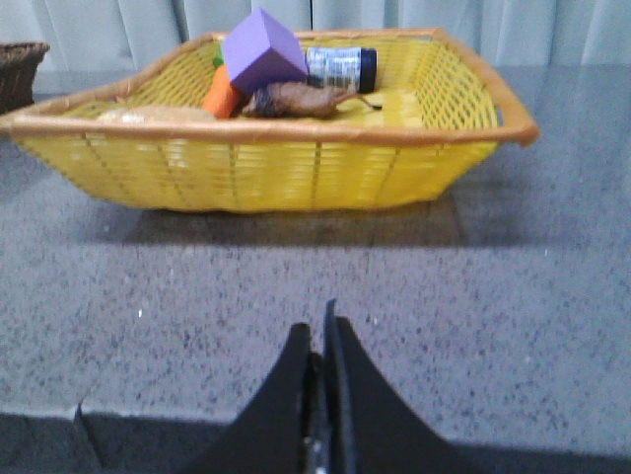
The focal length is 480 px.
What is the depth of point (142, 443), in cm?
19.5
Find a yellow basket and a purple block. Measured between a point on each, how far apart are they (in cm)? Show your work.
Yellow basket: pixel (365, 158), depth ≈ 25.1 cm
Purple block: pixel (263, 53), depth ≈ 45.8 cm
Gap across the image ≈ 14.6 cm
Depth gap = 45.8 - 25.1 = 20.7 cm
Distance = √(gap across the image² + depth gap²) = √(14.6² + 20.7²) = 25.3 cm
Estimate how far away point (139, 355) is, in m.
0.22
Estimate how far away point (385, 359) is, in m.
0.21
